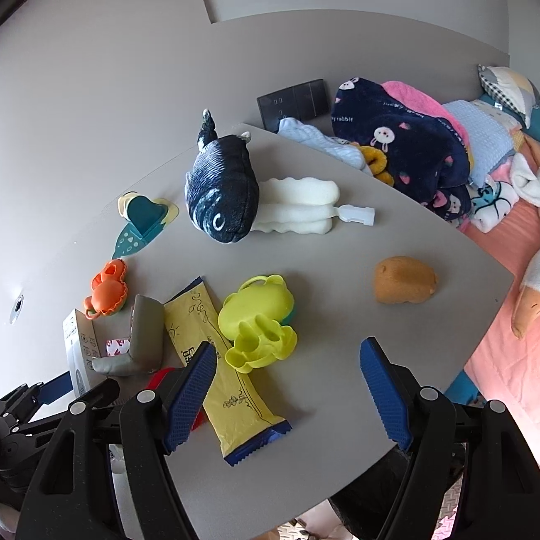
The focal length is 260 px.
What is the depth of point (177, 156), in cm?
38.9
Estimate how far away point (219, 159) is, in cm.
20.9
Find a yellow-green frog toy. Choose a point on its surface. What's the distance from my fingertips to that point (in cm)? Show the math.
Where the fingertips would meet: pixel (289, 349), depth: about 12.9 cm
Yellow-green frog toy: pixel (254, 315), depth: about 15.8 cm
Ahead = object depth - fingertip depth = 15.8 - 12.9 = 2.9 cm
Right of the fingertips: about -2.2 cm
Down from the fingertips: about -1.4 cm
Straight-line distance = sqrt(ahead^2 + right^2 + down^2) = sqrt(2.9^2 + (-2.2)^2 + (-1.4)^2) = 3.9 cm
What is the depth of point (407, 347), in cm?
15.7
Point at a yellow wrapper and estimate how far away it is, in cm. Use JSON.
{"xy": [243, 422], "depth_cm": 13.2}
